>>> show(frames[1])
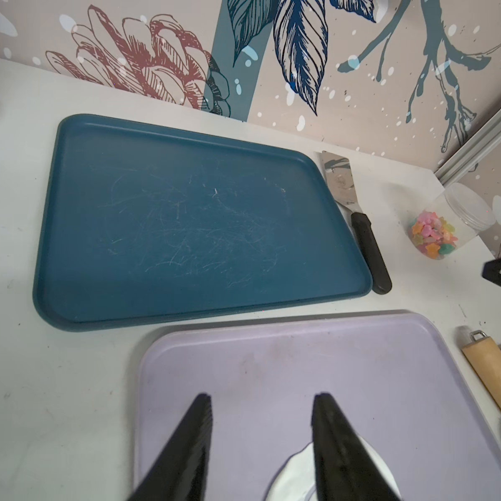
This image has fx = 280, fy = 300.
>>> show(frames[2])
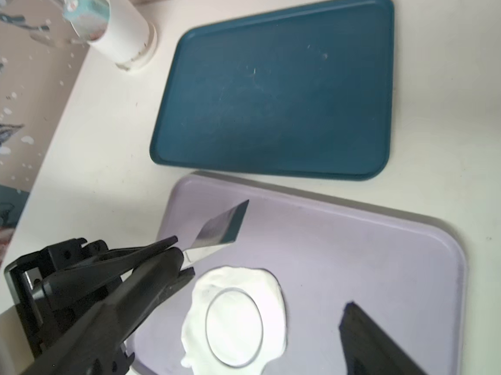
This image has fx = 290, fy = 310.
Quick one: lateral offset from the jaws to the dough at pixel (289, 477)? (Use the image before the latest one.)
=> right 0.022 m
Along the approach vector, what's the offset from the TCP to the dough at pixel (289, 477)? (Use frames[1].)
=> 0.062 m
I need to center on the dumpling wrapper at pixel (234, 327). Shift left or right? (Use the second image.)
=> right
